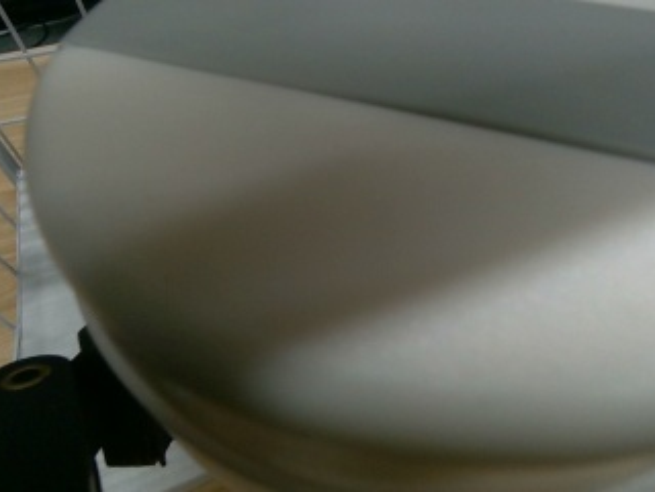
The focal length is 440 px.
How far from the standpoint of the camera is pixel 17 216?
18.4 centimetres

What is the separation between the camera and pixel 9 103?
9.66 inches

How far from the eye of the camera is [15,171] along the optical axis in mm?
199

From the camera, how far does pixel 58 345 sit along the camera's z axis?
0.149m

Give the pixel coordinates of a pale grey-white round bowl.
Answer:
[414,308]
